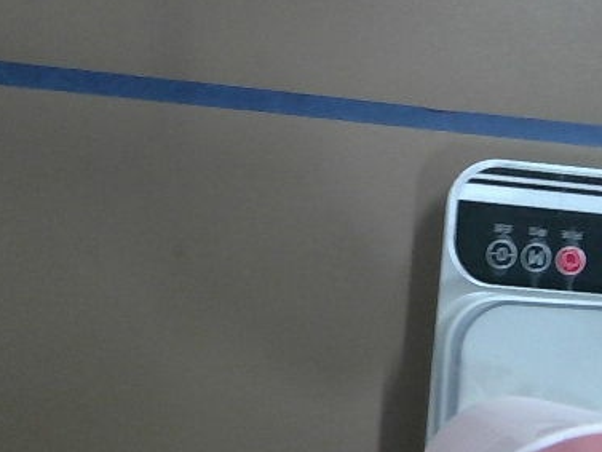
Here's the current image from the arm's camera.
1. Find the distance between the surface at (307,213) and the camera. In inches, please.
12.3 inches.
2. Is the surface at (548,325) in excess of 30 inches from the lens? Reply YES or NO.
NO.
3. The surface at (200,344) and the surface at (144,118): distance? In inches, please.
3.7 inches.
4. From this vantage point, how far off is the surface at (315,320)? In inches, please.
12.1 inches.
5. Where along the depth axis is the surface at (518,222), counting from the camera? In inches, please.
11.5 inches.
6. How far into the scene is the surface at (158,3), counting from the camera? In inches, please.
12.5 inches.
